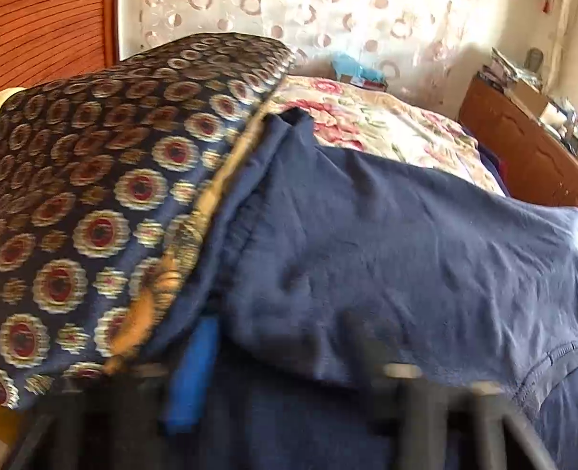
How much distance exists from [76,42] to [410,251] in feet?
3.222

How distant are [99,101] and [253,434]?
16.3 centimetres

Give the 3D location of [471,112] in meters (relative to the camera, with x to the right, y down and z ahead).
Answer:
(1.287, -0.867, 1.653)

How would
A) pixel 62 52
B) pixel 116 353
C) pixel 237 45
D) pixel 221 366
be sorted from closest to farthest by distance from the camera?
pixel 116 353, pixel 221 366, pixel 237 45, pixel 62 52

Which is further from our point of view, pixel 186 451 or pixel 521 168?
pixel 521 168

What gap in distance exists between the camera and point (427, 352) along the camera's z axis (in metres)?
0.125

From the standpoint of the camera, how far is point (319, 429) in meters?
0.095

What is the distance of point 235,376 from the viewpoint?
0.108m

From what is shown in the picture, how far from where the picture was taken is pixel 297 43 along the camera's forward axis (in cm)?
152.0

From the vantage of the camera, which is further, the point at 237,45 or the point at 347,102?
the point at 347,102

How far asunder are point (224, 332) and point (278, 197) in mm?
83

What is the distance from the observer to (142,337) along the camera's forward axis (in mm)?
83

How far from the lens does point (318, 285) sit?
137mm

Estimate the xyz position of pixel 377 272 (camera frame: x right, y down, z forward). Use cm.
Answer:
(4.7, 2.0, 15.0)

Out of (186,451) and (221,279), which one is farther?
(221,279)

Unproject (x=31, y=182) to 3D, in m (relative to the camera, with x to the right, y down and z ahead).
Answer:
(-0.112, -0.024, 0.091)

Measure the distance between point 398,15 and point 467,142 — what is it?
38.87 inches

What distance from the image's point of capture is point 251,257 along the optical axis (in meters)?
0.136

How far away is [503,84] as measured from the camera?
1316 millimetres

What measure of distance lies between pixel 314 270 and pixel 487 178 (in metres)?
1.049

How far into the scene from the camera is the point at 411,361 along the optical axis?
0.121 meters

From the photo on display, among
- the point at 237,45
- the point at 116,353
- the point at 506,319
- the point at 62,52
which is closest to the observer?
the point at 116,353

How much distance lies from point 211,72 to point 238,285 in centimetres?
11.5
